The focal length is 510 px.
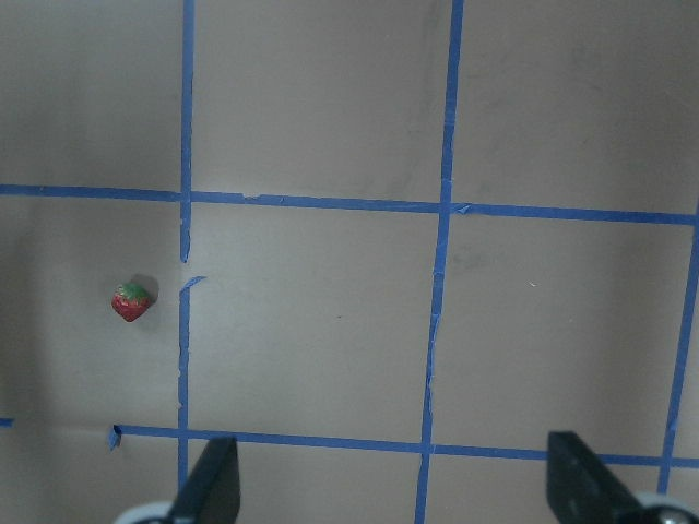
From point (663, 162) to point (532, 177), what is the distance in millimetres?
118

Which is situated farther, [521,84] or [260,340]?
[260,340]

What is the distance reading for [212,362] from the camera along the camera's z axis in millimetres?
499

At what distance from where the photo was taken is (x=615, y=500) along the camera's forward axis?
0.362 ft

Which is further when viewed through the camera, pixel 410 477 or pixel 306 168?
pixel 410 477

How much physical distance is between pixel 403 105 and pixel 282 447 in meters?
0.35

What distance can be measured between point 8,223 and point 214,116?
0.747 ft

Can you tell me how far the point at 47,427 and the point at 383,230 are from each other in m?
0.40

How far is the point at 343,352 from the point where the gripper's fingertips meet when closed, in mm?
334

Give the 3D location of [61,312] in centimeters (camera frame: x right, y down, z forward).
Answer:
(-28.5, 4.8, 49.8)

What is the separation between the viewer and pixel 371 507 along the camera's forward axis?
514 millimetres

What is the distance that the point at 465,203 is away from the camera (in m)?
0.47

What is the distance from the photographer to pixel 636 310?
1.568 ft

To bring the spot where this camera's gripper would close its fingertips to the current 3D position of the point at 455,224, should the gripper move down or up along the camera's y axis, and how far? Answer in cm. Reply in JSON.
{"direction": "up", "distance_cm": 9.4}

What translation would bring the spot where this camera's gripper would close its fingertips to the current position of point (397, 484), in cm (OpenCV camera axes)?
(3.4, 16.4, 34.9)

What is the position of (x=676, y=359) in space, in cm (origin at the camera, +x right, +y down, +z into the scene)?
(31.1, 9.2, 48.3)

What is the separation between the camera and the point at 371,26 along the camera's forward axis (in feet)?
1.48

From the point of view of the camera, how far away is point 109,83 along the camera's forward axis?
466 millimetres

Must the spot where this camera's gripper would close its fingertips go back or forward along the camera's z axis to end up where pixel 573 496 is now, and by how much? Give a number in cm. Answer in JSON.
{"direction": "back", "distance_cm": 3.2}

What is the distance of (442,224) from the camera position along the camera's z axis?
1.552 feet

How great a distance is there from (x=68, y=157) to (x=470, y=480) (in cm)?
50.0

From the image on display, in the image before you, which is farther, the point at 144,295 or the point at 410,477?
the point at 410,477

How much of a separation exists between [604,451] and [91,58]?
0.61 meters

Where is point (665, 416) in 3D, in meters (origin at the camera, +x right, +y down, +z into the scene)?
(0.306, 0.149, 0.491)

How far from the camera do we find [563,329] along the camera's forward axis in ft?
1.58
